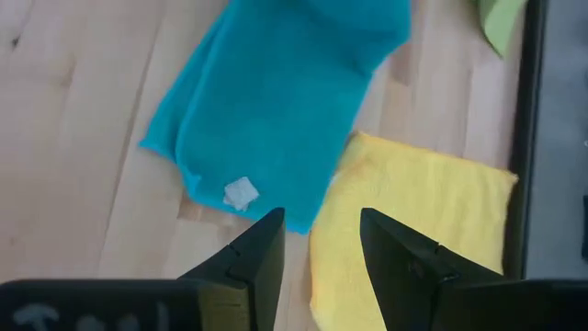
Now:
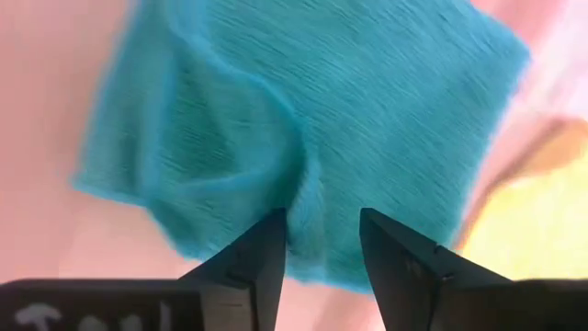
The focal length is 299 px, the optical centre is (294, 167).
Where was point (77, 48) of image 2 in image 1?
[5, 168]
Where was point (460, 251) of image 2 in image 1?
[313, 237]
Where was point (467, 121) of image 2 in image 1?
[272, 150]
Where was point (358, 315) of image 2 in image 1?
hidden
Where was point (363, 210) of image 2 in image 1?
on the gripper
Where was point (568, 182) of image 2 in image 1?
[377, 171]
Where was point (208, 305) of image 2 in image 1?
on the gripper
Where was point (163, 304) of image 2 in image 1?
on the gripper
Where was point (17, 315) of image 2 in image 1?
on the gripper
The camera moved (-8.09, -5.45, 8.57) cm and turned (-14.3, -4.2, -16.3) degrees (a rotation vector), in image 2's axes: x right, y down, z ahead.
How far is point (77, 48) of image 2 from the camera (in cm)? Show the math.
Match in image 1: (5, 168)
Lens distortion: small
Without the rotation = (5, 168) rotated by (14.3, 4.2, 16.3) degrees = (50, 16)
Parallax in y = 16 - 48 = -32 px
Pixels from centre = 16 - 167 = -151 px
Depth = (focal length · move down - pixels from centre · move ahead) / parallax = (299 · (-5.45) - (-151) · 8.57) / (-32) = (-1629.55 - (-1294.07)) / (-32) = -335.48 / (-32) = 10.5 cm
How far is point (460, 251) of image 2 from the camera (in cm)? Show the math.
Match in image 1: (313, 237)
Lens distortion: small
Without the rotation = (313, 237) rotated by (14.3, 4.2, 16.3) degrees = (325, 168)
Parallax in x = 325 - 460 = -135 px
Pixels from centre = 325 - 294 = 31 px
Depth = (focal length · move right - pixels from centre · move ahead) / parallax = (299 · (-8.09) - 31 · 8.57) / (-135) = (-2418.91 - 265.67) / (-135) = -2684.58 / (-135) = 19.9 cm
